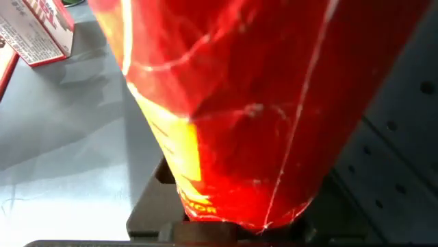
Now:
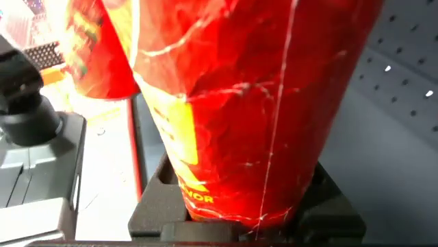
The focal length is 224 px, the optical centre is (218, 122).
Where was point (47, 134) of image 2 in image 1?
out of view
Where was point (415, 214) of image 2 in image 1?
out of view
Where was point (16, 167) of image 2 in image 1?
out of view
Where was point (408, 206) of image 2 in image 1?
out of view
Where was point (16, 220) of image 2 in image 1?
out of view
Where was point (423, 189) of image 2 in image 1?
out of view
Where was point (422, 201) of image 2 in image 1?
out of view
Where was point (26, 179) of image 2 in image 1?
out of view
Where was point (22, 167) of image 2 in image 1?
out of view
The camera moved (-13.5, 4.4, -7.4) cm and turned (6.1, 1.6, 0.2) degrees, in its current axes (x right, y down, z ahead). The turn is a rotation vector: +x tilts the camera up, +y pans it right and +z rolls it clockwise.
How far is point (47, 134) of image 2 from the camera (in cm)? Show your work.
Same point in image 1: out of view, so can't triangulate
Depth by eye ≈ 39.6 cm
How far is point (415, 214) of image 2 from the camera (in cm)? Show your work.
Same point in image 1: out of view, so can't triangulate
Depth by eye ≈ 19.1 cm
